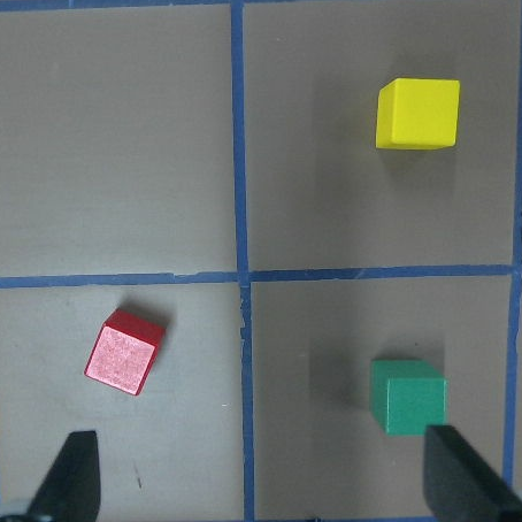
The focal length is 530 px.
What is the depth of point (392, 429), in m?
0.437
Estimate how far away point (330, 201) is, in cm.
46.7
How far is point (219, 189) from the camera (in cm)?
46.7
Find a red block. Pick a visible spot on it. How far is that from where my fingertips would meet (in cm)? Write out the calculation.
Where the fingertips would meet: pixel (257, 439), depth ≈ 16.0 cm
Red block: pixel (129, 340), depth ≈ 43.4 cm
Ahead = object depth − fingertip depth = 43.4 − 16.0 = 27.4 cm
Right of the fingertips ≈ -8.3 cm
Down from the fingertips ≈ 1.8 cm
Total distance = √(ahead² + right² + down²) = √(27.4² + (-8.3)² + 1.8²) = 28.7 cm
